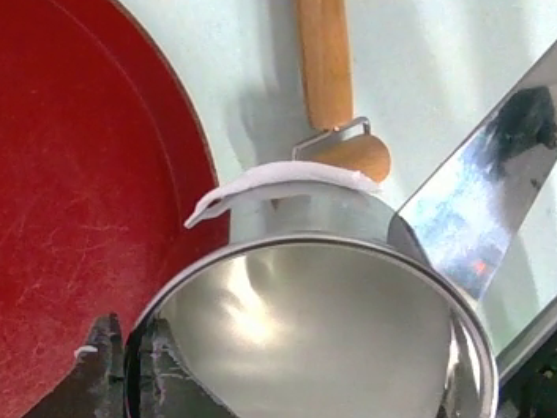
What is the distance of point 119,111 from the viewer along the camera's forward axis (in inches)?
12.22

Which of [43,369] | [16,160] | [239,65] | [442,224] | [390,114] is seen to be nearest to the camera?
[442,224]

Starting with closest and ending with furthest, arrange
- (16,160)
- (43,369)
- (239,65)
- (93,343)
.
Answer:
(93,343) < (16,160) < (43,369) < (239,65)

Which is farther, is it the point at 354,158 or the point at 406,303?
the point at 354,158

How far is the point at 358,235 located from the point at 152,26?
8.44 inches

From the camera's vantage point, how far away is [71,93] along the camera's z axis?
0.29 metres

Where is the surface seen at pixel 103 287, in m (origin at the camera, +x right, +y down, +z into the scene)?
(-0.086, 0.038, 0.323)

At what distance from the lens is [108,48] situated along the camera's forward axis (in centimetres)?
29.9

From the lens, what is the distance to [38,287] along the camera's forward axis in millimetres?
300

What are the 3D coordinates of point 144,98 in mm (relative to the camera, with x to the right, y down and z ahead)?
(-63, -52, 315)

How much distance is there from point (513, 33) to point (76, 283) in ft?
1.09

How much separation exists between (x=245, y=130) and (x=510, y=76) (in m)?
0.21

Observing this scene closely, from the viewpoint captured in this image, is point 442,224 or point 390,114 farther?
point 390,114

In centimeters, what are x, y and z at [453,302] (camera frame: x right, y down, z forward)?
(3.5, 1.9, 14.7)

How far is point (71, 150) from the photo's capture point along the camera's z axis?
0.30 meters

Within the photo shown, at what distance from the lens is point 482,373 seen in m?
0.15

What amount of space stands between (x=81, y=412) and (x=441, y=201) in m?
0.11

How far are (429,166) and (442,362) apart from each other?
310 mm

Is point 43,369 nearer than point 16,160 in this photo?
No

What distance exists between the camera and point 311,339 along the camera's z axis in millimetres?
162

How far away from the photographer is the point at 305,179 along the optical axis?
0.15 m

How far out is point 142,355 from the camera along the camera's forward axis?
11.5cm

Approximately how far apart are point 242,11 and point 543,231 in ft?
1.04
